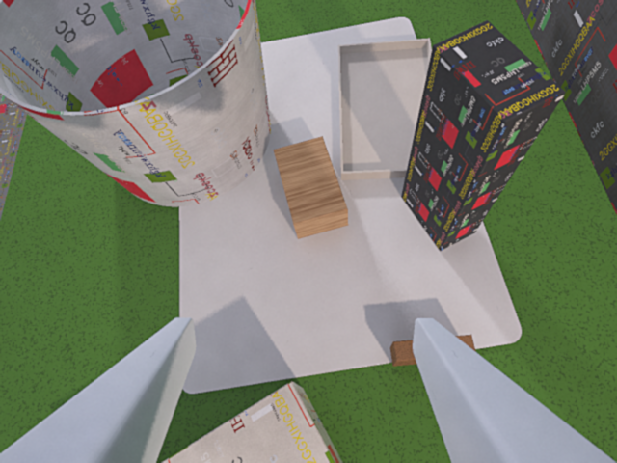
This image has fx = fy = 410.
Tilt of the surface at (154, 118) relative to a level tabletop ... 85 deg
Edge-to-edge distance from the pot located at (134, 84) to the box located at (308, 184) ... 2 cm
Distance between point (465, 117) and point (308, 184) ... 18 cm
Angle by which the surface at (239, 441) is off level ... 0 deg
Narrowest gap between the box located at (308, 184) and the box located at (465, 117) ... 6 cm
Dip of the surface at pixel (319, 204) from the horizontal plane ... 0 deg
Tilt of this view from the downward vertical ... 25 deg
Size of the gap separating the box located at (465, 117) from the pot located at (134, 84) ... 15 cm
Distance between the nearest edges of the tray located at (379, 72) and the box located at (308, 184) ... 1 cm
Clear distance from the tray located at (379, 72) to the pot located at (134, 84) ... 8 cm
